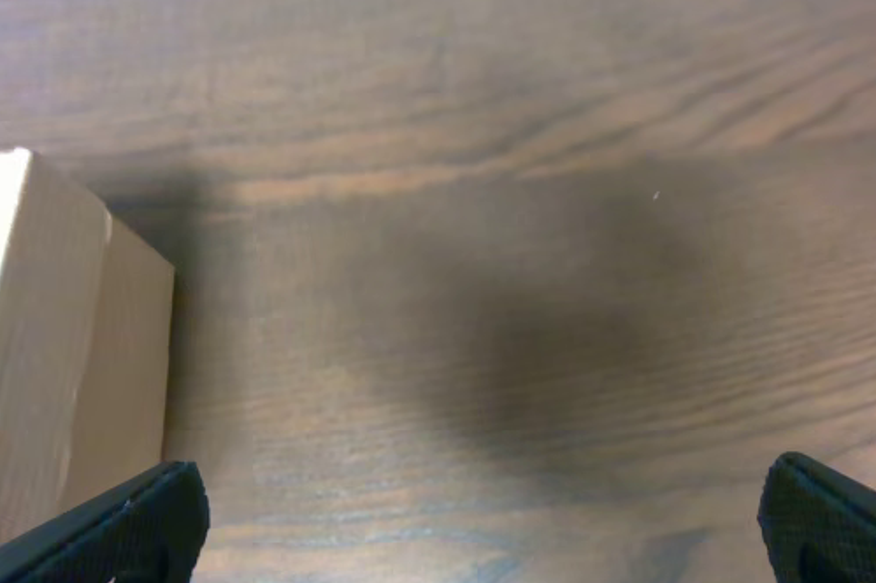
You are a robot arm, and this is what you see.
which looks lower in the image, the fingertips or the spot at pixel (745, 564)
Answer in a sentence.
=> In the image, the spot at pixel (745, 564) appears lower than the fingertips.
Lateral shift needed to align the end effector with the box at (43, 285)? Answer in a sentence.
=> Laterally, the box at (43, 285) lies away from the gripper tips by 14.7 cm to the left.
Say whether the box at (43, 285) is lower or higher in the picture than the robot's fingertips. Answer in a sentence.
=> In the picture, the box at (43, 285) appears higher than the robot's fingertips.
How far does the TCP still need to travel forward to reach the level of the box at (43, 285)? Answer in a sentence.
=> The approach depth from the fingertips to the box at (43, 285) is about 10.4 cm.
